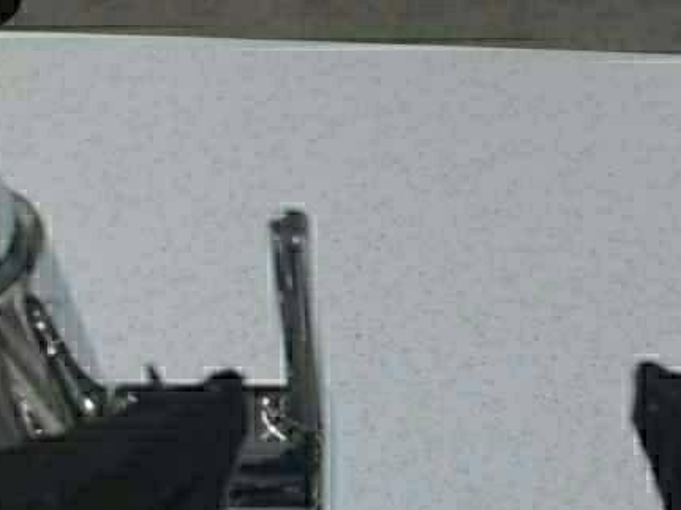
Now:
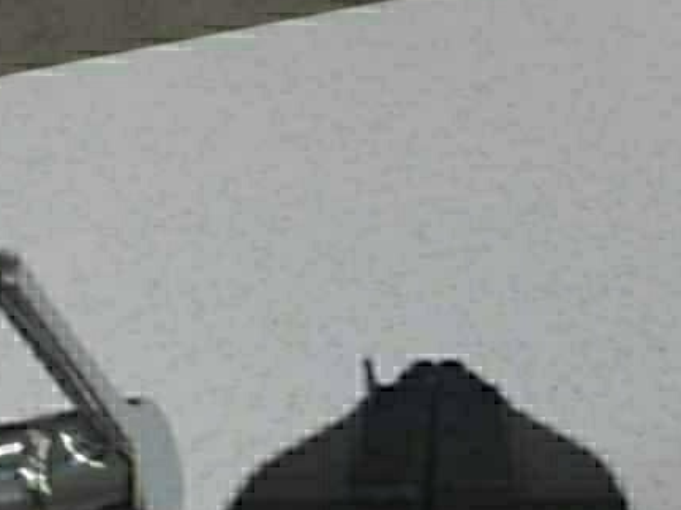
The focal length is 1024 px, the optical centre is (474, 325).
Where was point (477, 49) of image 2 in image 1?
[595, 110]
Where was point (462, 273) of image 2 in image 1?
[553, 324]
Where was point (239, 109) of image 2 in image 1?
[353, 117]
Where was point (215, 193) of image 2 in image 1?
[319, 194]
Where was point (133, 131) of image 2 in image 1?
[244, 116]
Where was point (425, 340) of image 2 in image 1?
[510, 381]
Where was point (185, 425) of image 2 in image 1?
hidden
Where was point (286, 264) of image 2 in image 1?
[380, 278]
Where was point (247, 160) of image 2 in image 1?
[354, 168]
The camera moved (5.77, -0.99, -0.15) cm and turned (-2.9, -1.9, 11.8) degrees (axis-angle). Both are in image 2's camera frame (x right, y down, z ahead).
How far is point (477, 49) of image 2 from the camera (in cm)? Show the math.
In image 1: (595, 110)
Lens distortion: small
Without the rotation = (595, 110) rotated by (2.9, 1.9, -11.8) degrees = (578, 31)
Disparity in x = 578 - 477 = 101 px
Pixels from centre = 578 - 474 = 104 px
Depth = (focal length * move right - pixels from centre * move ahead) / disparity = (1024 * 5.77 - 104 * (-0.15)) / 101 = (5908.48 - (-15.6)) / 101 = 5924.08 / 101 = 58.7 cm
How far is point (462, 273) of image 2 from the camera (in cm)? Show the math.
In image 1: (553, 324)
Lens distortion: small
Without the rotation = (553, 324) rotated by (2.9, 1.9, -11.8) degrees = (580, 253)
Disparity in x = 580 - 462 = 118 px
Pixels from centre = 580 - 474 = 106 px
Depth = (focal length * move right - pixels from centre * move ahead) / disparity = (1024 * 5.77 - 106 * (-0.15)) / 118 = (5908.48 - (-15.9)) / 118 = 5924.38 / 118 = 50.2 cm
